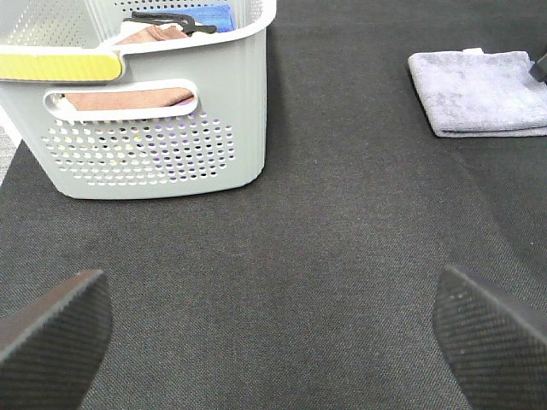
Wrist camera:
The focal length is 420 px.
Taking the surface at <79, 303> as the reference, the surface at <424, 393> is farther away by 23 centimetres.
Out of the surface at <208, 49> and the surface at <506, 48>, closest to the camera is the surface at <208, 49>.
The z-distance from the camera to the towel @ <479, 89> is 52 centimetres.
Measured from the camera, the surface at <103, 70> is 30 centimetres away.
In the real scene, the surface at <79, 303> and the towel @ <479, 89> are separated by 54 centimetres, point to point.
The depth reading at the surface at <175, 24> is 53 centimetres.
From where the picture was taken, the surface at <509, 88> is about 52 centimetres away.
